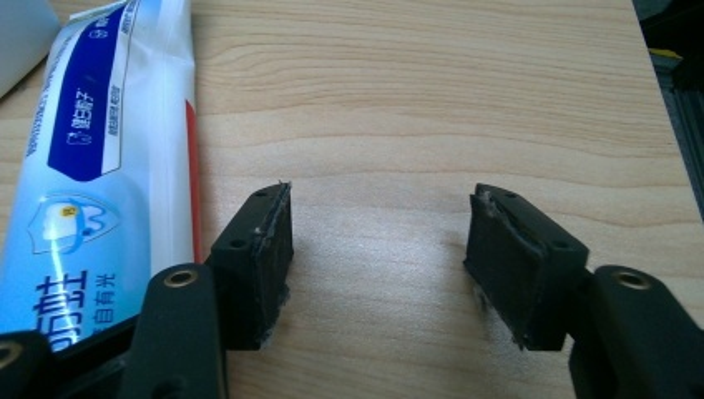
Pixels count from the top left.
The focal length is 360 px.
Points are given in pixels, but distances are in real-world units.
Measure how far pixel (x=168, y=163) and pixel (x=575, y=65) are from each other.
Around 0.160 m.
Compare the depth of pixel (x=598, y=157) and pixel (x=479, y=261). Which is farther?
I think pixel (x=598, y=157).
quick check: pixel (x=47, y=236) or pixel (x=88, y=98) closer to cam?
It's pixel (x=47, y=236).
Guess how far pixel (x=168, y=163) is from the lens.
Close to 0.103 m.
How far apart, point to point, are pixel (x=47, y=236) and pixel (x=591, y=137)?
It comes to 0.164 m.
